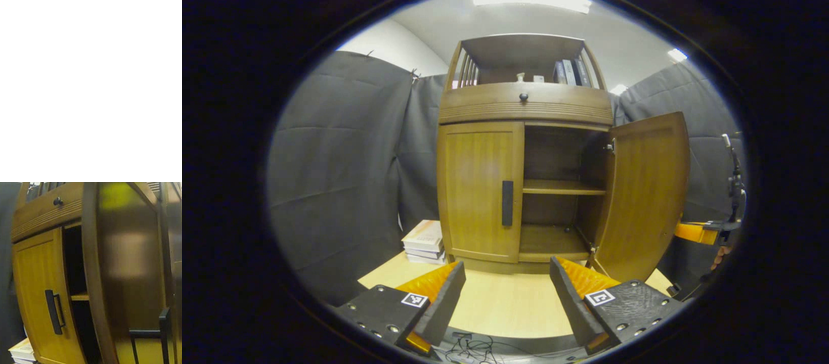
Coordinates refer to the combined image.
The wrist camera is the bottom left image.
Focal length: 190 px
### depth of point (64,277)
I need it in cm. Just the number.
47.3

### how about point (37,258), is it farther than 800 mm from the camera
no

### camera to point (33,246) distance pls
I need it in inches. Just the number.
21.2

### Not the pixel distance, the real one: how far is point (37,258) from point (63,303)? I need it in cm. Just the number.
17.0

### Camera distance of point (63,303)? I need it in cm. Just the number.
47.8

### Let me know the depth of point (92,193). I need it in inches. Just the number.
5.6

